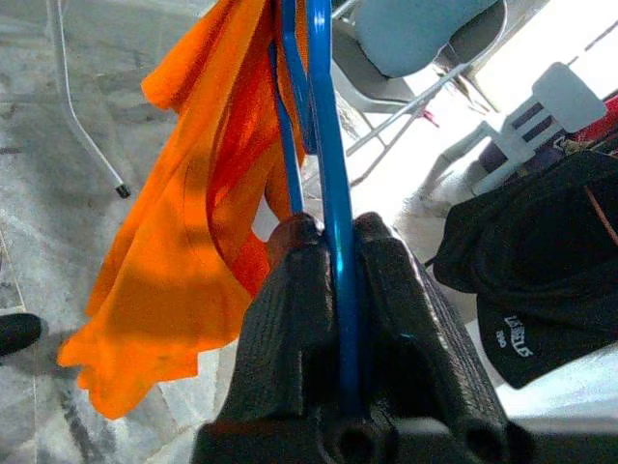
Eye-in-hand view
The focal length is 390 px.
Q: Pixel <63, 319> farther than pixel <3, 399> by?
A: Pixel <63, 319> sits 0.098 meters further back.
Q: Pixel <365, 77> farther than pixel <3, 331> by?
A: Pixel <365, 77> sits 0.384 meters further back.
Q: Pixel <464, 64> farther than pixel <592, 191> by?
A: Pixel <464, 64> sits 0.320 meters further back.
